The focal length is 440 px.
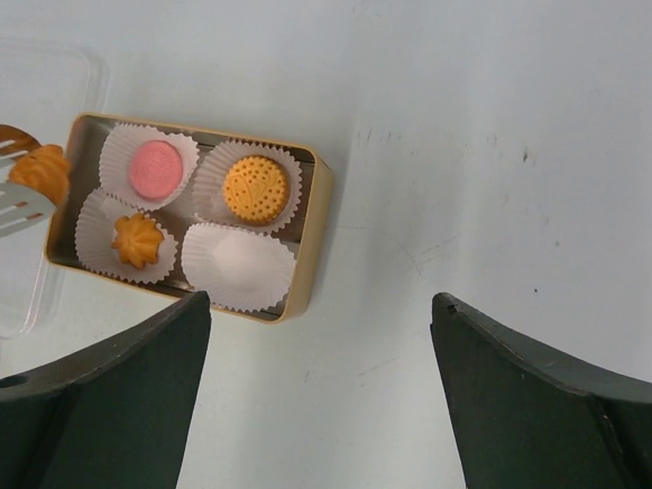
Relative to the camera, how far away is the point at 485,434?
0.329 ft

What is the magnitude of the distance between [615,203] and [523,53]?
0.116 meters

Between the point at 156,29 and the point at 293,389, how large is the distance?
0.310 m

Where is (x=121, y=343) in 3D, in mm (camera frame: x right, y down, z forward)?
(-46, 22, 97)

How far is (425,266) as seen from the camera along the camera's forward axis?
299 mm

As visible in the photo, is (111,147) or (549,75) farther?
(111,147)

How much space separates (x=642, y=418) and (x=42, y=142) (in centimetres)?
45.0

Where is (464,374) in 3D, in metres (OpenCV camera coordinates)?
(0.036, 0.034, 0.115)

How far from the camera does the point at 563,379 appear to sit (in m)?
0.076

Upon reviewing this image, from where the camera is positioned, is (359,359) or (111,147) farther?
(111,147)

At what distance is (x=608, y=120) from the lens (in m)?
0.280

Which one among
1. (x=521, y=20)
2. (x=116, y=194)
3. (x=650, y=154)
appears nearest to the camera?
(x=650, y=154)

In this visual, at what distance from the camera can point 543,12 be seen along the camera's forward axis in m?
0.294

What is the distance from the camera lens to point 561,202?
0.283 meters

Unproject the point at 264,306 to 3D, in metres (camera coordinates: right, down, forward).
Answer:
(-0.040, 0.040, 0.283)

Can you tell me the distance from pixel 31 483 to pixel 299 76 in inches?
12.36

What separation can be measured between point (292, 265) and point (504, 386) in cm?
21.3

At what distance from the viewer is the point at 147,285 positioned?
0.318 meters

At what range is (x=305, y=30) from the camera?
332 mm

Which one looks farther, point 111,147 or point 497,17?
point 111,147

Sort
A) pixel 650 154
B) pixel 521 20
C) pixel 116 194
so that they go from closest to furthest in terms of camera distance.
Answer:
pixel 650 154 → pixel 521 20 → pixel 116 194

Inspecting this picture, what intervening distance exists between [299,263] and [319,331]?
0.206ft

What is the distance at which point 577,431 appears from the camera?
0.211 feet
